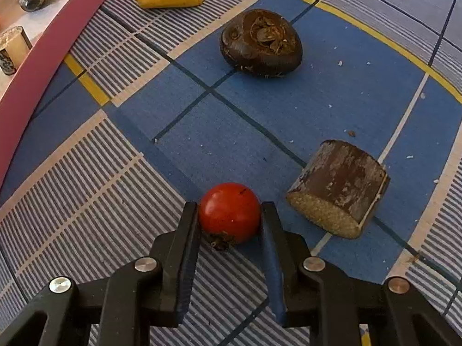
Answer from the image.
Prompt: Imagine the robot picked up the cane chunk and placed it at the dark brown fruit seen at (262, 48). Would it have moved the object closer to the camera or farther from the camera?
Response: farther

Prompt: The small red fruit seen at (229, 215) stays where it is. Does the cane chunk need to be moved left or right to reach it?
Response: left

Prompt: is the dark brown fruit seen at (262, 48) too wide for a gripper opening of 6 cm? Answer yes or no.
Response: no

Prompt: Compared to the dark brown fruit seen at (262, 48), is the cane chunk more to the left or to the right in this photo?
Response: right

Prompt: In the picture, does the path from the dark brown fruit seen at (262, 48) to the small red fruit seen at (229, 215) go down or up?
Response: down

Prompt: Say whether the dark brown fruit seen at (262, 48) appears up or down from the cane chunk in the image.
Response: up

